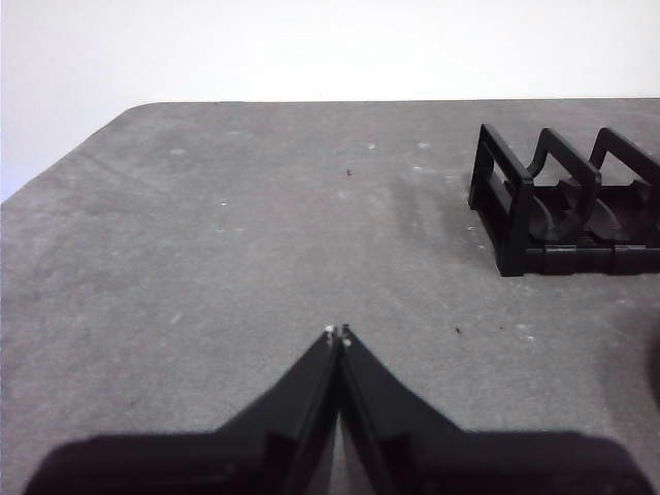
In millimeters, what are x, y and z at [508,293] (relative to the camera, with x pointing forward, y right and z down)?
(339, 124, 33)

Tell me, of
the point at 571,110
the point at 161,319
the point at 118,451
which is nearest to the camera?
the point at 118,451

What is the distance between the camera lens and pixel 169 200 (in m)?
0.463

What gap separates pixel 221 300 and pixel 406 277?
13.8 centimetres

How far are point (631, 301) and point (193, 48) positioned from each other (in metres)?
0.667

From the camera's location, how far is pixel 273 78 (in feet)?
2.436

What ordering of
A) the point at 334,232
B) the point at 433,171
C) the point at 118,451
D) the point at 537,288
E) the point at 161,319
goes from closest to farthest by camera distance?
the point at 118,451 → the point at 161,319 → the point at 537,288 → the point at 334,232 → the point at 433,171

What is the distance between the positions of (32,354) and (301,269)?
7.22 inches

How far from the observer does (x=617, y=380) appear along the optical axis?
272 mm

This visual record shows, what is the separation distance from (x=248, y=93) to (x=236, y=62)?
48 mm

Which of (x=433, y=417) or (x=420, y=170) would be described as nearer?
(x=433, y=417)

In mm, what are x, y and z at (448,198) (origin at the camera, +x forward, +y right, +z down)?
(465, 110, -50)

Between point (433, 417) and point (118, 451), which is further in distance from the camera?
point (433, 417)

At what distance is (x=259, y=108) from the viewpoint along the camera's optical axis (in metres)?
0.725

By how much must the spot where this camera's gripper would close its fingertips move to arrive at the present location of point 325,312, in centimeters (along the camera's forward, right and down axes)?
(19.8, -1.0, 1.5)

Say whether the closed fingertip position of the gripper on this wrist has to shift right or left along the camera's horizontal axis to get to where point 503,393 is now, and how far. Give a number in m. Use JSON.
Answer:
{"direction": "right", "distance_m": 0.092}

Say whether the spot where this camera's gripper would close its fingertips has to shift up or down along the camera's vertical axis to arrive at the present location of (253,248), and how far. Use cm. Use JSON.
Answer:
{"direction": "up", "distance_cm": 3.0}

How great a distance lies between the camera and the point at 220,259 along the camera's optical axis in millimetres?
376

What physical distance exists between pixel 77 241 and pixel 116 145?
0.772ft

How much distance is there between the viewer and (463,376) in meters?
0.275

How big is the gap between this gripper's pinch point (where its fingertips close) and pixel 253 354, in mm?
178

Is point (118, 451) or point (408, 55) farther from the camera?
point (408, 55)

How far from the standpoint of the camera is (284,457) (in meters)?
0.065

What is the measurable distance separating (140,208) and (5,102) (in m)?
0.475

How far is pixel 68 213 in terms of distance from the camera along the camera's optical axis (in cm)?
44.2

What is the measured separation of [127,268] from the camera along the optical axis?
36.7cm

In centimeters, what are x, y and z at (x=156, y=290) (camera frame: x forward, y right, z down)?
(34.4, -13.3, 3.1)
